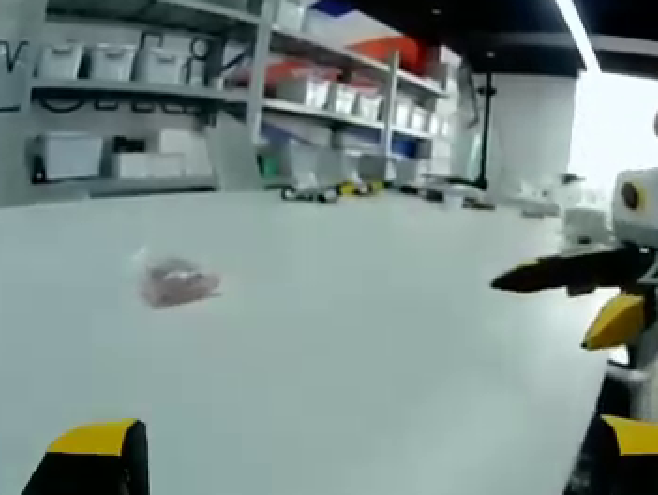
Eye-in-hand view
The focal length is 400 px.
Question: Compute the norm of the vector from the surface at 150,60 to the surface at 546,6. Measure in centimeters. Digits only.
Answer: 392.9

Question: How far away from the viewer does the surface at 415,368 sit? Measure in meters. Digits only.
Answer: 0.282

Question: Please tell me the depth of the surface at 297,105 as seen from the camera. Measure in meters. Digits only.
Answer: 2.845

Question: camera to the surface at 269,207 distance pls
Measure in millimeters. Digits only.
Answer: 1093

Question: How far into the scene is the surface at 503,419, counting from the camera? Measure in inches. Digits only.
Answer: 8.5

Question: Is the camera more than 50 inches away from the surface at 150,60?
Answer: Yes

